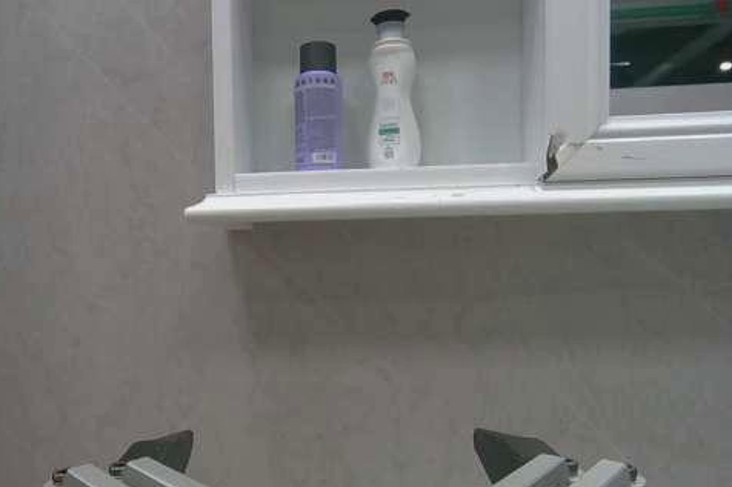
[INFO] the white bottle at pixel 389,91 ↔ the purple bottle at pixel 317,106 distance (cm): 6.6
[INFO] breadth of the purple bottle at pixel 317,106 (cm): 4.5
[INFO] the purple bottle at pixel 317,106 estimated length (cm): 12.3
